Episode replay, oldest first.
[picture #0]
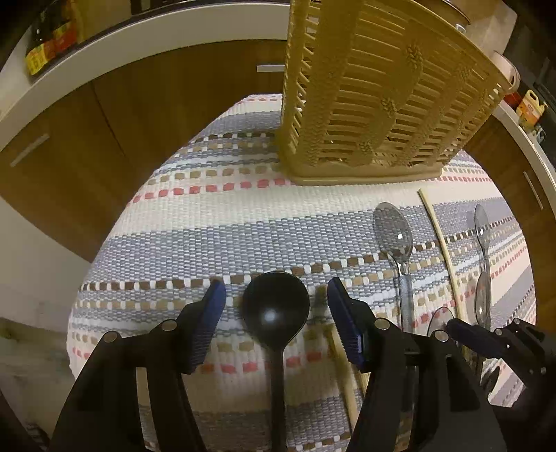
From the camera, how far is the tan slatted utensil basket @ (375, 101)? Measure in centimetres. In camera coordinates, the tan slatted utensil basket @ (375, 101) has a depth of 9.3 cm.
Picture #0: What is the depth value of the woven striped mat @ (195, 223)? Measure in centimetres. The depth of the woven striped mat @ (195, 223) is 14.0 cm.
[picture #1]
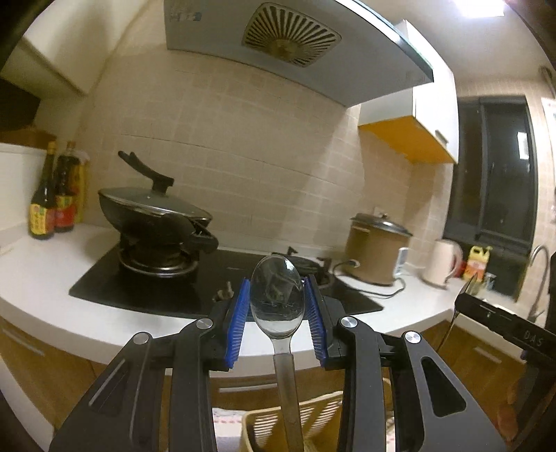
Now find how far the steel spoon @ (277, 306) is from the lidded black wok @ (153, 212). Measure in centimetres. Taking depth into account, the lidded black wok @ (153, 212) and the steel spoon @ (277, 306) are 32.7 cm apart.
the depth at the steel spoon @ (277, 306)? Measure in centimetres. The estimated depth of the steel spoon @ (277, 306) from the camera is 11.0 cm.
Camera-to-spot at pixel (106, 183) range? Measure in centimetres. From the lens, the spot at pixel (106, 183) is about 59.1 cm away.
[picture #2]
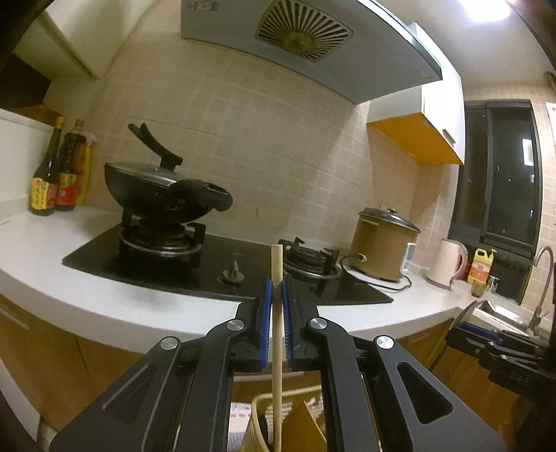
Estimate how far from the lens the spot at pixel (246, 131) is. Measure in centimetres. The depth of the spot at pixel (246, 131) is 74.1 cm.
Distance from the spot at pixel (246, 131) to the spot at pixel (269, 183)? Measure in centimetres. As the crow flies, the spot at pixel (269, 183) to the spot at pixel (246, 131) is 22.2 cm.
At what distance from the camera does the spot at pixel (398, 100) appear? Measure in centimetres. The estimated depth of the spot at pixel (398, 100) from the camera is 72.7 cm.
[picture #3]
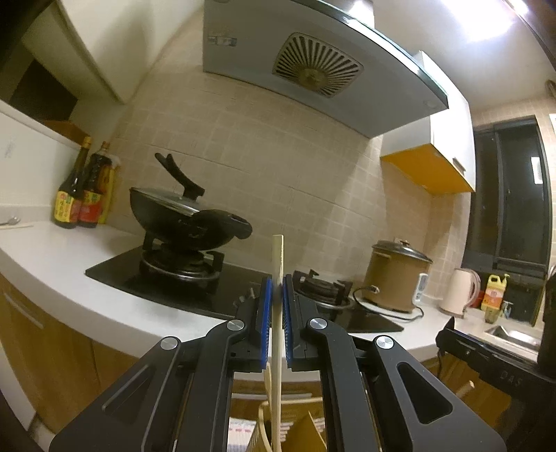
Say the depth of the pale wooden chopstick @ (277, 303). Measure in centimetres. From where the picture was taken, the pale wooden chopstick @ (277, 303) is about 11.3 cm away.
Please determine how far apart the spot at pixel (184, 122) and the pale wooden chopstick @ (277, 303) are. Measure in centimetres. As the crow flies, the spot at pixel (184, 122) to the pale wooden chopstick @ (277, 303) is 84.9 cm.
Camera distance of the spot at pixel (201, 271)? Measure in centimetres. Relative to the camera, the spot at pixel (201, 271) sits at a depth of 49.0 cm.
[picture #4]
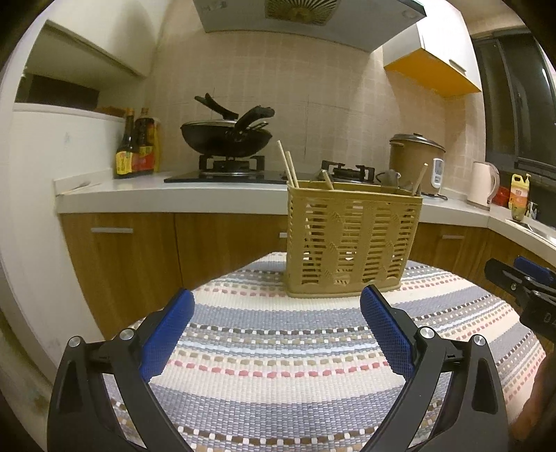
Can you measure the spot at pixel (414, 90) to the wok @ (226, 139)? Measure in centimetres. The wok @ (226, 139) lies at a distance from the spot at pixel (414, 90) of about 116.6 cm.
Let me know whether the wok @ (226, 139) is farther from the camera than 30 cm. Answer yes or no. Yes
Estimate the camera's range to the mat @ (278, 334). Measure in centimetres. The mat @ (278, 334) sits 21.3 cm from the camera.
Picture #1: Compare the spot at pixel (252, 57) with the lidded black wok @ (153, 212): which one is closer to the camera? Between the spot at pixel (252, 57) and the lidded black wok @ (153, 212), the lens is nearest to the lidded black wok @ (153, 212).
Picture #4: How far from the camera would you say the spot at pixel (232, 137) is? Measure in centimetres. The spot at pixel (232, 137) appears at a camera distance of 53.9 cm.
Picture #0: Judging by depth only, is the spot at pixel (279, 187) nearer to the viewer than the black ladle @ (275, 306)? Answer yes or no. No
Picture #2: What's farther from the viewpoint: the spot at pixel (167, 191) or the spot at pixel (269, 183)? When the spot at pixel (167, 191) and the spot at pixel (269, 183) are compared by camera distance, the farther is the spot at pixel (269, 183).
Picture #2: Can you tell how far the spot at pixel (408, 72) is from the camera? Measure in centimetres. The depth of the spot at pixel (408, 72) is 49.3 cm.
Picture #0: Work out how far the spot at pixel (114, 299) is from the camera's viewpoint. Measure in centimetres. In camera coordinates, the spot at pixel (114, 299) has a depth of 11.2 cm.
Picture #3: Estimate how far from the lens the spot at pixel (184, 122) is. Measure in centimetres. From the lens, the spot at pixel (184, 122) is about 71.4 cm away.
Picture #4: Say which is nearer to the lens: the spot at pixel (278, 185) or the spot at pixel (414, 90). When the spot at pixel (278, 185) and the spot at pixel (414, 90) are compared by distance to the camera, the closer is the spot at pixel (278, 185).
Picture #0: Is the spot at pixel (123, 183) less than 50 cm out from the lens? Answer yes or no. Yes
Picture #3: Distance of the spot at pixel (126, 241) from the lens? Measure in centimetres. Seen from the camera, the spot at pixel (126, 241) lies at a depth of 55.0 cm.
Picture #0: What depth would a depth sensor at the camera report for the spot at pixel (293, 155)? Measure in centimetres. The image puts the spot at pixel (293, 155) at a depth of 14.4 cm.
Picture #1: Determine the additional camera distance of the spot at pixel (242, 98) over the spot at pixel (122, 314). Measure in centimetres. Relative to the spot at pixel (122, 314), the spot at pixel (242, 98) is further back by 46.4 cm.
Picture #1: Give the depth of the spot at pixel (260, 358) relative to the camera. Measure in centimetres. The camera sees the spot at pixel (260, 358) at a depth of 27.2 cm.
